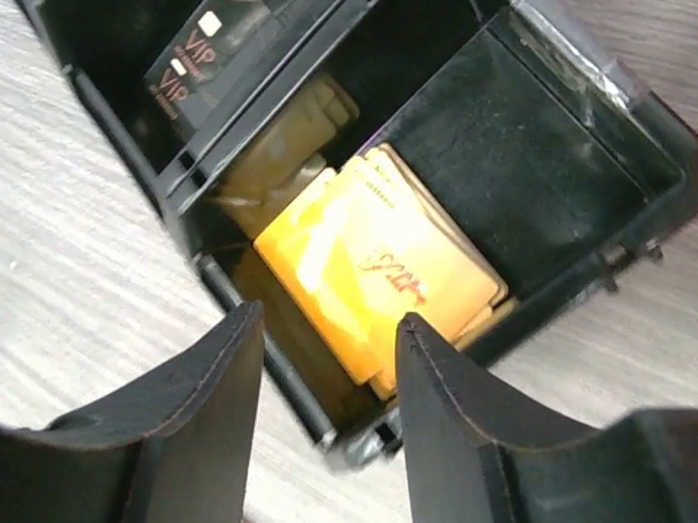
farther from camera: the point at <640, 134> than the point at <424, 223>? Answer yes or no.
No.
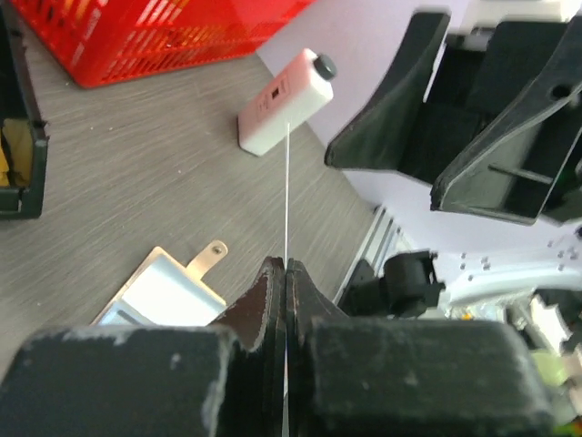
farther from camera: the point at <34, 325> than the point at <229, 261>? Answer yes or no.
No.
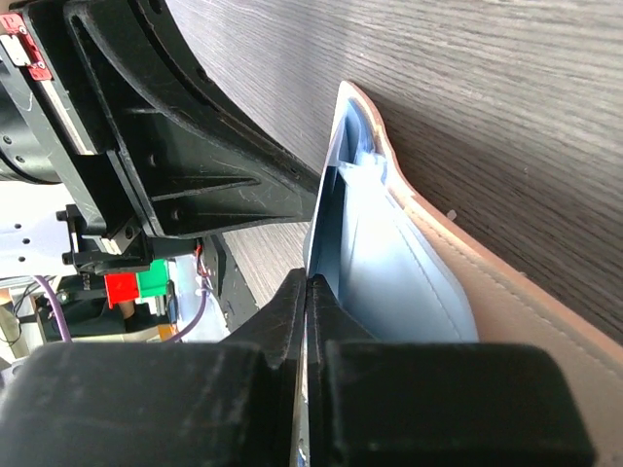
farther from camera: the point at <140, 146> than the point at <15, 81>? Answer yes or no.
Yes.
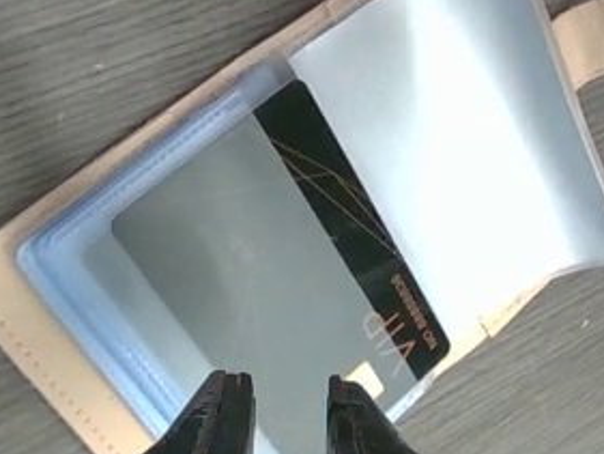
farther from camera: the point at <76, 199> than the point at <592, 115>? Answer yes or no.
No.
